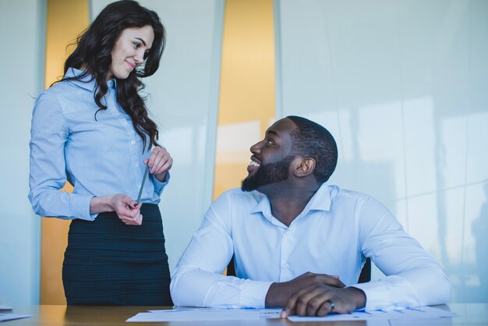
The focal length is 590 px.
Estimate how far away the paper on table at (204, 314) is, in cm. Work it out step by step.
Edges: (132, 316), (280, 313)
Actual size ≈ 37.4 cm
Apparent size = √((280 - 132)² + (316 - 313)²) = 148 px
Depth = focal length · actual size / apparent size = 590 · 37.4 / 148 = 149.1 cm
